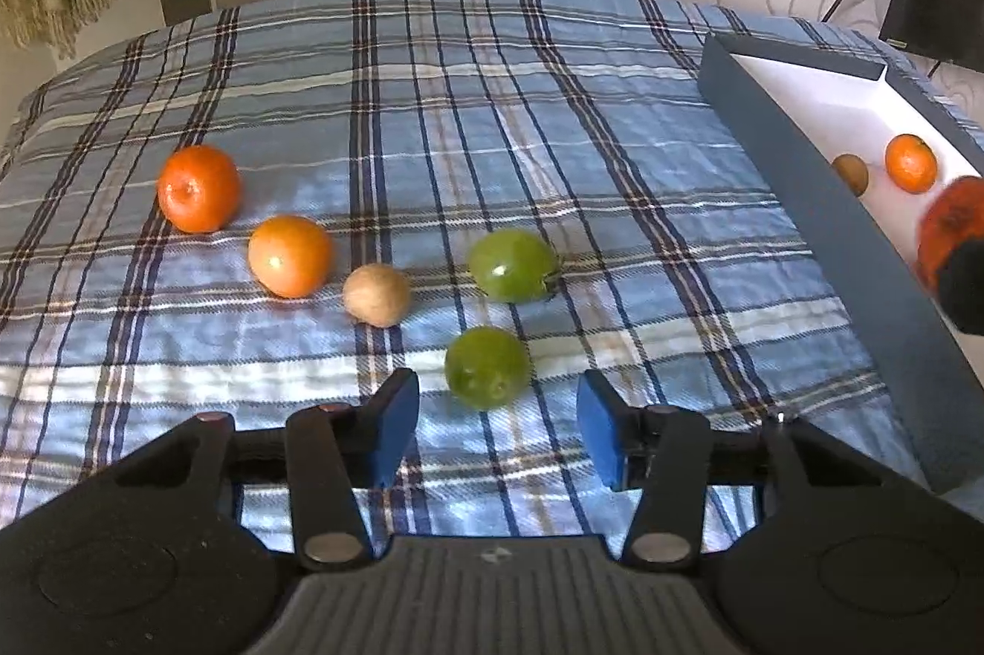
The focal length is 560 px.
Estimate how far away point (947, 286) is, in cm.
7.9
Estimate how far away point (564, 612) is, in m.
0.049
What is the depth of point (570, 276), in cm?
21.9
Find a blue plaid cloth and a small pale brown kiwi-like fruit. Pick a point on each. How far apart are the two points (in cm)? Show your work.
Blue plaid cloth: pixel (419, 120), depth ≈ 29.5 cm
Small pale brown kiwi-like fruit: pixel (374, 291), depth ≈ 18.7 cm
Difference across the image ≈ 8.5 cm
Depth difference = 29.5 − 18.7 = 10.8 cm
Total distance = √(difference across the image² + depth difference²) = √(8.5² + 10.8²) = 13.7 cm
